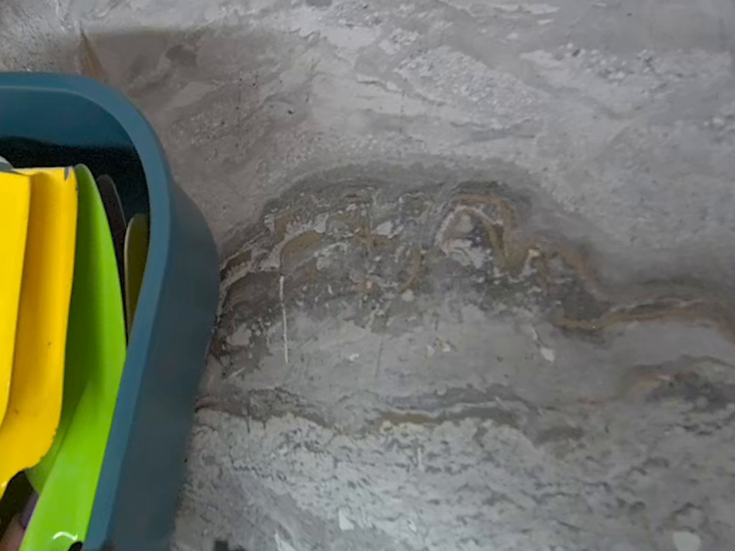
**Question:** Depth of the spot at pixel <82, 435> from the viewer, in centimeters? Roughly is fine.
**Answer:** 17 centimeters

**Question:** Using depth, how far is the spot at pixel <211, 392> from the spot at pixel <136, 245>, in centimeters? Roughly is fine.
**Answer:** 6 centimeters

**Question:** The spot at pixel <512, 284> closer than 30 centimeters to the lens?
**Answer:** Yes

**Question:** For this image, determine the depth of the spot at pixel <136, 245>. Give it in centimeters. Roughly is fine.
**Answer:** 17 centimeters

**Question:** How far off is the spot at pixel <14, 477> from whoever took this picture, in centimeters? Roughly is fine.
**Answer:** 17 centimeters

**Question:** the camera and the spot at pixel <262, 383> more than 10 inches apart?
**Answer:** No

